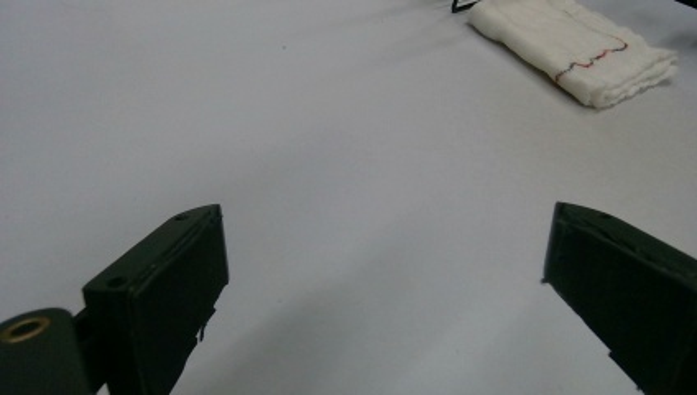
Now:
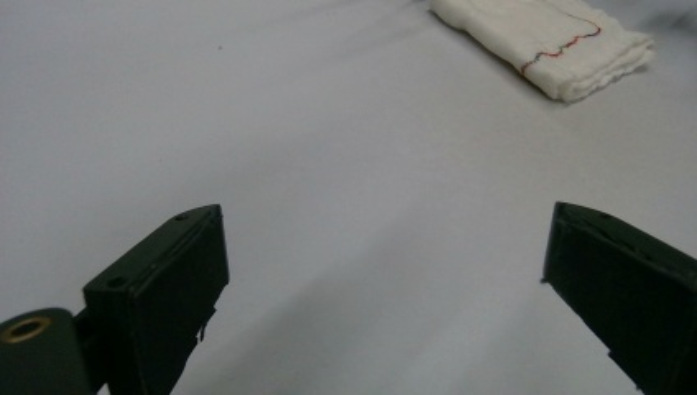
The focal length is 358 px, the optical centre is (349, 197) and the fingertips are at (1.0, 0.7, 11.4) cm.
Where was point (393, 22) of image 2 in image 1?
[435, 32]
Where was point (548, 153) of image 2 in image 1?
[582, 153]
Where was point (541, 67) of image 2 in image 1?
[574, 75]
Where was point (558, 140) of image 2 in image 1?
[590, 141]
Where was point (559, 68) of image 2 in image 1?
[591, 77]
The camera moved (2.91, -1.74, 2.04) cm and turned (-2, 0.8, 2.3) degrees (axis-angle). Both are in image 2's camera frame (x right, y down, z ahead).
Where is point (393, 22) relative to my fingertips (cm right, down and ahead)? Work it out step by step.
In image 1: (435, 32)
Lens distortion: small
Corrected for the turn = (435, 32) rotated by (2, -0.8, -2.3) degrees = (424, 14)
Shift in x = 424 - 393 = 31 px
Pixels from centre = 424 - 349 = 75 px
Depth = (focal length * move right - pixels from centre * move ahead) / shift = (358 * 2.91 - 75 * 2.04) / 31 = (1041.78 - 153) / 31 = 888.78 / 31 = 28.7 cm
Right of the camera = (x - centre x) * depth / focal length = (393 - 349) * 28.7 / 358 = 3.5 cm
Down from the camera = (y - centre y) * depth / focal length = (22 - 197) * 28.7 / 358 = -14.0 cm
Offset = (right, down, depth) - fingertips = (3.5, -14.0, 28.7) - (1.0, 0.7, 11.4) = (2.5, -14.7, 17.3) cm
Would the fingertips close on that exact spot? no
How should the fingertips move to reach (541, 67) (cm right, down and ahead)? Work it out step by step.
In image 1: (574, 75)
Lens distortion: small
Corrected for the turn = (574, 75) rotated by (2, -0.8, -2.3) degrees = (565, 53)
Shift in x = 565 - 541 = 24 px
Pixels from centre = 565 - 349 = 216 px
Depth = (focal length * move right - pixels from centre * move ahead) / shift = (358 * 2.91 - 216 * 2.04) / 24 = (1041.78 - 440.64) / 24 = 601.14 / 24 = 25.0 cm
Right of the camera: about 13.5 cm
Down from the camera: about -9.2 cm
Offset = (right, down, depth) - fingertips = (13.5, -9.2, 25.0) - (1.0, 0.7, 11.4) = (12.5, -9.9, 13.6) cm
Would the fingertips close on that exact spot? no
